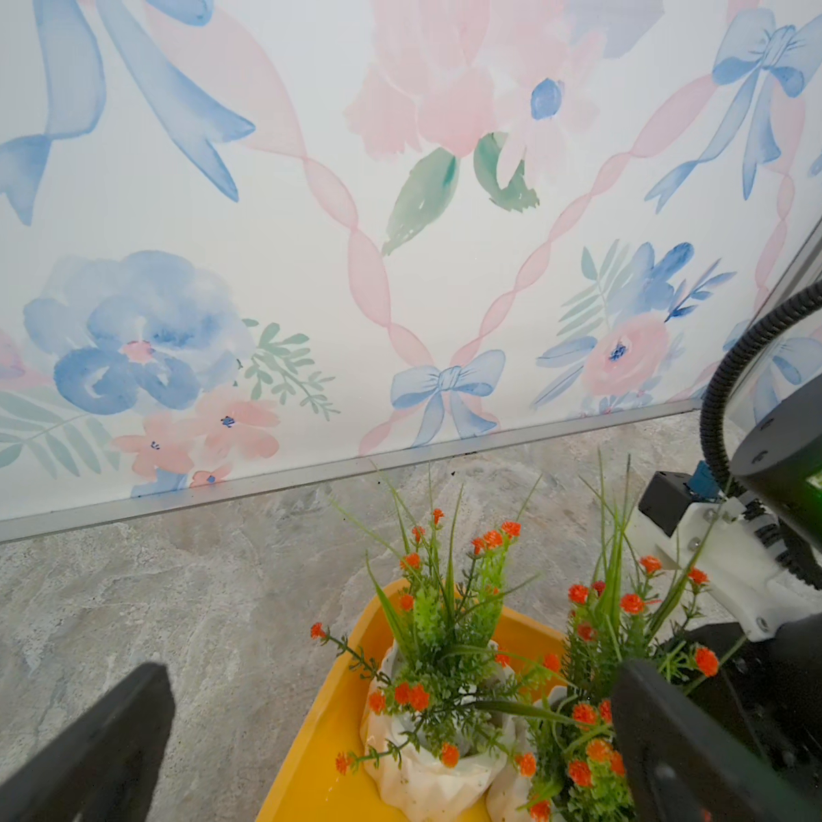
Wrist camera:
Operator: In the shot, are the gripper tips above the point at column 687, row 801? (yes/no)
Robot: Yes
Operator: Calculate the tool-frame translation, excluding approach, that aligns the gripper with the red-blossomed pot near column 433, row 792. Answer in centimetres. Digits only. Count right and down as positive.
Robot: 2.1, 19.6
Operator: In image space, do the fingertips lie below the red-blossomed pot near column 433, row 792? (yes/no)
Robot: No
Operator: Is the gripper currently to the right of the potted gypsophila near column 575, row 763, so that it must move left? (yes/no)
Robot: No
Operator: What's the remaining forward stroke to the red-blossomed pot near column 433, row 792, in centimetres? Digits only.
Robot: 7.6
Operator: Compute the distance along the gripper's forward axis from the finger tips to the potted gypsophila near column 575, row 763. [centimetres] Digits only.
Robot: 5.4
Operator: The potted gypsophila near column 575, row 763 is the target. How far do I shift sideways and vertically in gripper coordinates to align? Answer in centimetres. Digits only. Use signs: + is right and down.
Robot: 7.9, 12.9
